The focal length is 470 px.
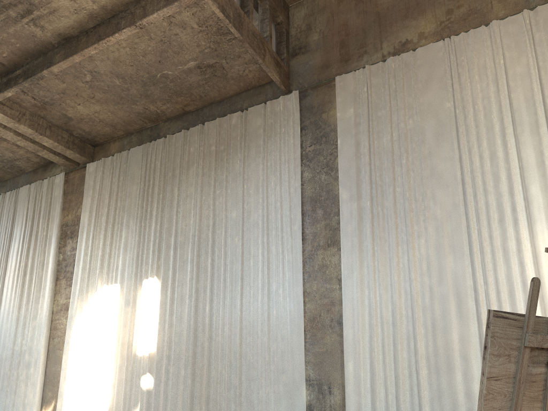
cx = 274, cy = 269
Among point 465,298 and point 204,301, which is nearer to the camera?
point 465,298

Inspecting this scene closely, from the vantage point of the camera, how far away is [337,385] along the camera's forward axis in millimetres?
9552

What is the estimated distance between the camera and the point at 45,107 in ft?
44.2

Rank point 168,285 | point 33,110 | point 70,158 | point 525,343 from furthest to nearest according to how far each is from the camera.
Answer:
point 70,158
point 33,110
point 168,285
point 525,343

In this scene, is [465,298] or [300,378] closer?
[465,298]

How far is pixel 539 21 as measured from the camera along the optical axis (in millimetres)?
9121

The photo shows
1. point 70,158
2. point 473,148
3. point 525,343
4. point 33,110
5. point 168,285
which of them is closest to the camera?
point 525,343

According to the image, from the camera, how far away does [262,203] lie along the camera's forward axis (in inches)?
447

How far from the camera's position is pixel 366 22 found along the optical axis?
11.4 m

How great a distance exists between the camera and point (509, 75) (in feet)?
30.0

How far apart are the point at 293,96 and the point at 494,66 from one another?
4532 millimetres

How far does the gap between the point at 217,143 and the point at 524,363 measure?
11.8 m

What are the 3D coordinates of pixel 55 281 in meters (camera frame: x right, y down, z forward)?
(-6.91, 0.40, 14.87)

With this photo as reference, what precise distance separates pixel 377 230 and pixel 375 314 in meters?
1.74

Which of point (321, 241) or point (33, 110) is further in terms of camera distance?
point (33, 110)

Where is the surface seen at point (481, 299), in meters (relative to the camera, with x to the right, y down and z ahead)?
(3.71, 0.54, 8.40)

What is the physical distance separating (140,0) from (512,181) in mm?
8346

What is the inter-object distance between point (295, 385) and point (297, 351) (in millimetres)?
709

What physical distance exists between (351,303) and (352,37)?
661 cm

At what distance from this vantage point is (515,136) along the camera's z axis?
8902mm

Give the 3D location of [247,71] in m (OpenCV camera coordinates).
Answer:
(-0.68, -5.05, 12.02)

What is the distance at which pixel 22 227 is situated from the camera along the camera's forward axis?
16.3 meters

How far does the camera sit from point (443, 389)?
27.5ft
